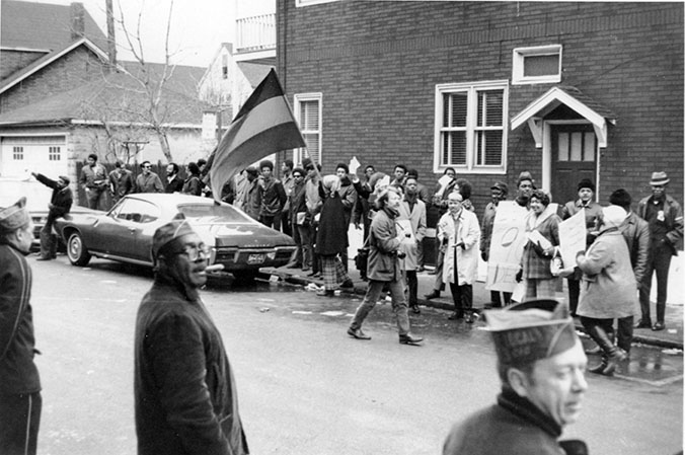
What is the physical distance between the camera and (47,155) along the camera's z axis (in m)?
28.5

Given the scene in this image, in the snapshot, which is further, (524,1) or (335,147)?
(335,147)

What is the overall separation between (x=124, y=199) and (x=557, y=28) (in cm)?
750

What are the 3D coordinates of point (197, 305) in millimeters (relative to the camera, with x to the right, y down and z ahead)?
(-575, 309, 3256)

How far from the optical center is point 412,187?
11.3 m

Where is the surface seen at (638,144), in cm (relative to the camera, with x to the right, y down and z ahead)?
(419, -117, 1164)

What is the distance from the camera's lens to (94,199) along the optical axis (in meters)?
20.3

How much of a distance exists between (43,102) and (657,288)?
83.4ft

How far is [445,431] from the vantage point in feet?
19.1

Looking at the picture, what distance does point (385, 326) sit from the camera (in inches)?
381

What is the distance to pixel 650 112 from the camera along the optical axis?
11.5 m

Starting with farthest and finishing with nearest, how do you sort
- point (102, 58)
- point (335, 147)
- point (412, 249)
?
point (102, 58)
point (335, 147)
point (412, 249)

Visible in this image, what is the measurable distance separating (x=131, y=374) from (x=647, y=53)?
8.38 meters

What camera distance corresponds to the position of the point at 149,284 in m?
12.4

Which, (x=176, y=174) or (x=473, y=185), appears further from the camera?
(x=176, y=174)

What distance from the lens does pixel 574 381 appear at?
214 centimetres

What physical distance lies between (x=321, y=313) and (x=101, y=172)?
38.6 ft

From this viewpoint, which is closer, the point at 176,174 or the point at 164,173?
the point at 176,174

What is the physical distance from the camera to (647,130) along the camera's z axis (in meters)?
11.6

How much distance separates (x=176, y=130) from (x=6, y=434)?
24615 millimetres

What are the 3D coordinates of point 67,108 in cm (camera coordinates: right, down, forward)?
(-924, -398, 2764)

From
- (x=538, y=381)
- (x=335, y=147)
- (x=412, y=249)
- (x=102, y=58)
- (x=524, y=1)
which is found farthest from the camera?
(x=102, y=58)

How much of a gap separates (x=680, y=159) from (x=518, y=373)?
9.94 metres
